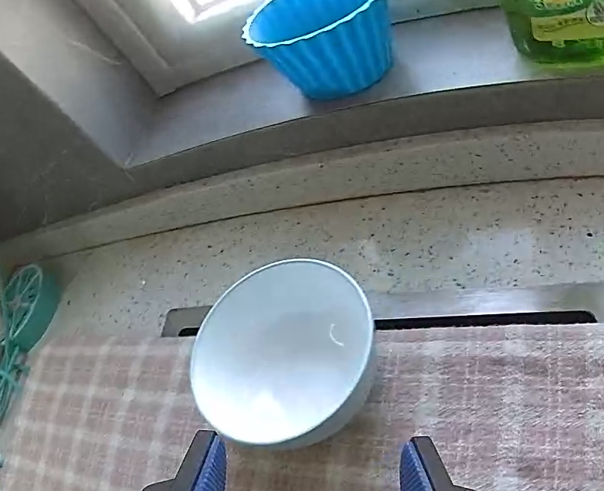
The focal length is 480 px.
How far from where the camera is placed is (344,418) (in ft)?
0.693

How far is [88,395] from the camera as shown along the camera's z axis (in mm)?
367

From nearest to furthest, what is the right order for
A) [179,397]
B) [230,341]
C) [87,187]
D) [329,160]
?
[230,341] < [179,397] < [329,160] < [87,187]

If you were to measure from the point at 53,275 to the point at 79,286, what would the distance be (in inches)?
3.01

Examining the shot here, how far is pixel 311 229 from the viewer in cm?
39.4

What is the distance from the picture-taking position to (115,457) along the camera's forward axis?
317mm

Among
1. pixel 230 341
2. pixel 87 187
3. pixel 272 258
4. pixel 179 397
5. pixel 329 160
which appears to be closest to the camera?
pixel 230 341

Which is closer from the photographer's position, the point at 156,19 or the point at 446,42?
the point at 446,42

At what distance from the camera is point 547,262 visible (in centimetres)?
28.7

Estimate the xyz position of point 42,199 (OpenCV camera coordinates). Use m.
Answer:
(-0.300, -0.064, 0.496)

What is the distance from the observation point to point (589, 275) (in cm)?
26.8

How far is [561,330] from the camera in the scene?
9.02 inches

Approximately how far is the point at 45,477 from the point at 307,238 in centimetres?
31.6

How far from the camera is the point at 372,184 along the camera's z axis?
0.368 metres

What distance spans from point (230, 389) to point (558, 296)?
211mm

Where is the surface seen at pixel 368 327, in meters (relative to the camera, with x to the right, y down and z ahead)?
(0.031, 0.038, 0.218)

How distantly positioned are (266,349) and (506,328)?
0.140 meters

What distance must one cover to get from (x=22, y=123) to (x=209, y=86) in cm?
18.4

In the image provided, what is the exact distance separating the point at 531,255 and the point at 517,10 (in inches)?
6.45

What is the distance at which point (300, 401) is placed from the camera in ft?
0.834

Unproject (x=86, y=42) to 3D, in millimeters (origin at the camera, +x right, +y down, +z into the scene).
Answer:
(-203, -203, 394)

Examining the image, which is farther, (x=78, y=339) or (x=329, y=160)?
(x=78, y=339)
